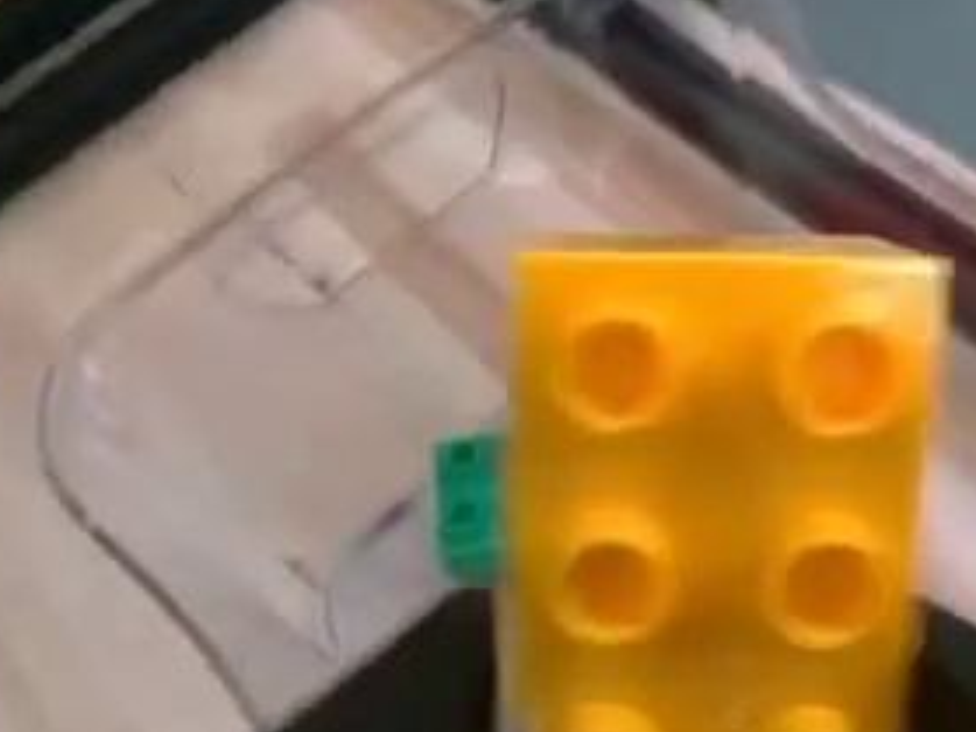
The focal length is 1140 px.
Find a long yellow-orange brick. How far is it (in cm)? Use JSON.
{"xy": [711, 562], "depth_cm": 8.5}
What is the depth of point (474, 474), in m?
0.29
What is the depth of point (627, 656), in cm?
8.7
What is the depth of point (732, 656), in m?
0.09
